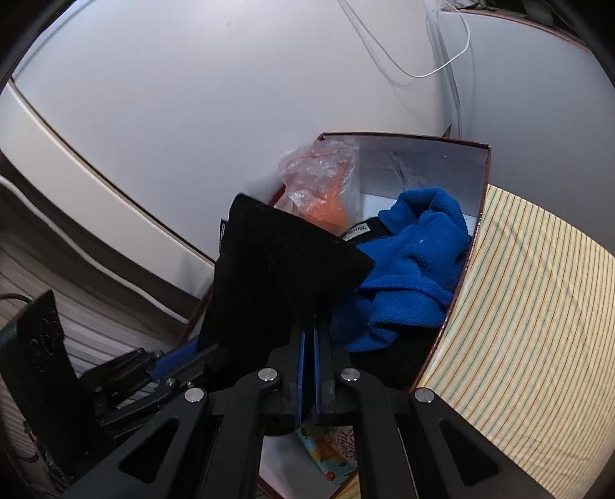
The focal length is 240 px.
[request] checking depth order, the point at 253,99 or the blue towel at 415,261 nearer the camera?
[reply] the blue towel at 415,261
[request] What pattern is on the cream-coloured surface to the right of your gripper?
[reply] Thin coloured stripes
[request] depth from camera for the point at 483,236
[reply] approximately 8.5 in
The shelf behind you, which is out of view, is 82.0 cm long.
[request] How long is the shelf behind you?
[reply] 82.0 cm
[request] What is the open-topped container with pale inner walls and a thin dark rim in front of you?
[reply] Box
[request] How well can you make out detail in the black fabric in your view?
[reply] The black fabric is so dark that little detail shows in it.
